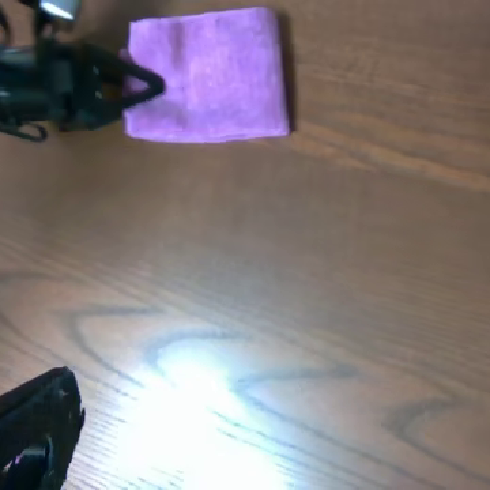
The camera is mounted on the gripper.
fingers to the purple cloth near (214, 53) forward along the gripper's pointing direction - 0.394 metres.
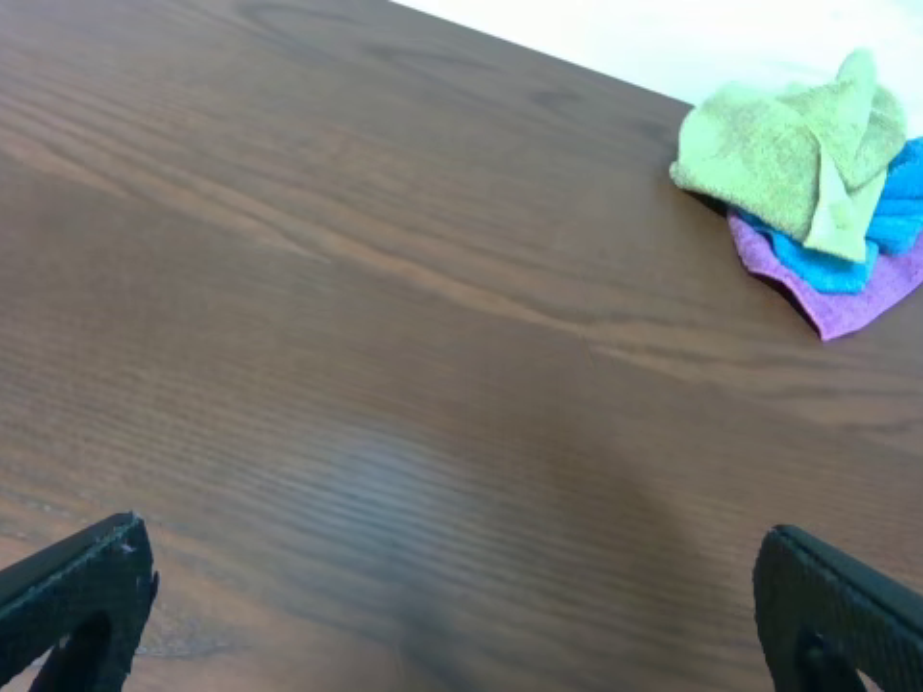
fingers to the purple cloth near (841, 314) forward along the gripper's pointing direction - 0.288 metres.
